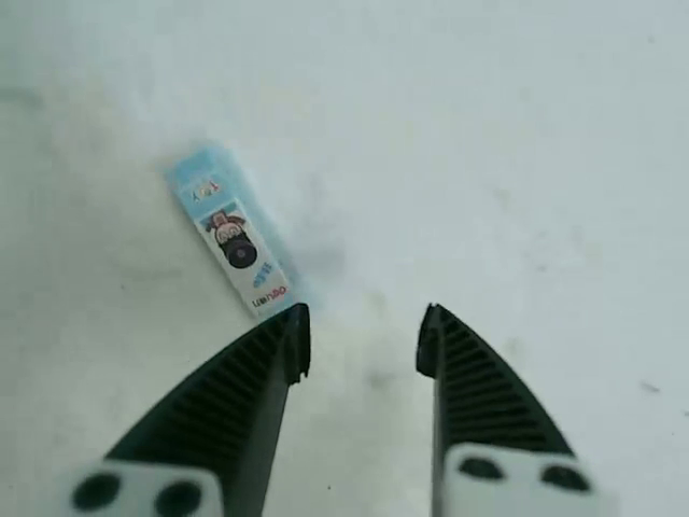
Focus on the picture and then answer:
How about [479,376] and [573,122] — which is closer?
[479,376]

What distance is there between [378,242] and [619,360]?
0.095m

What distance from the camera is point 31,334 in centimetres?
17.1

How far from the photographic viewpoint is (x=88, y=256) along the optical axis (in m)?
0.164

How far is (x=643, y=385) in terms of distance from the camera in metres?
0.174

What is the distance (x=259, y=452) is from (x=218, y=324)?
0.265ft

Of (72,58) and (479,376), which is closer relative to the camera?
(479,376)

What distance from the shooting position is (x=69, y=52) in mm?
148

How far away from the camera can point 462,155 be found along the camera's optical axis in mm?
153

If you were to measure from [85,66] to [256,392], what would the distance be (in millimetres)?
117

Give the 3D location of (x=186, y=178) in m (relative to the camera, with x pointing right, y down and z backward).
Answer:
(-0.049, -0.024, -0.142)

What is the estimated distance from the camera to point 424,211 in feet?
0.518

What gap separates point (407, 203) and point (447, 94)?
3.5 cm

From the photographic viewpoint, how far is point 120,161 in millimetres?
156

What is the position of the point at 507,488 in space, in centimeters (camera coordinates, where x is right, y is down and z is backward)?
(2.3, 3.4, -7.3)

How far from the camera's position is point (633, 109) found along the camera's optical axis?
14.9cm

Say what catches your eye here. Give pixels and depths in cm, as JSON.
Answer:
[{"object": "stationery box", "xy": [229, 243], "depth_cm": 14.7}]
